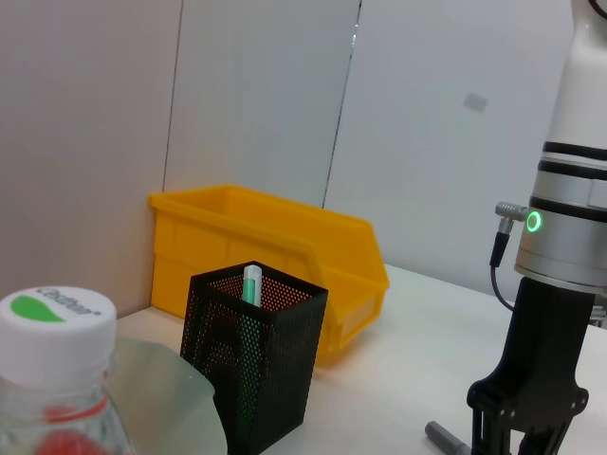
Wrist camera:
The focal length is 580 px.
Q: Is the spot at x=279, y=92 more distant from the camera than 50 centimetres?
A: Yes.
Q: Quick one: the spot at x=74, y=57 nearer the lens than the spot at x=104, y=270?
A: Yes.
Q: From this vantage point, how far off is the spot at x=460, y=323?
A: ~70.1 centimetres.
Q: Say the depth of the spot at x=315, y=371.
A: ~52.5 centimetres.
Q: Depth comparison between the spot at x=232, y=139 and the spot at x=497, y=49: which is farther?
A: The spot at x=497, y=49.
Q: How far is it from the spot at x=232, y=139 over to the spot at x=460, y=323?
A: ~34.9 centimetres.
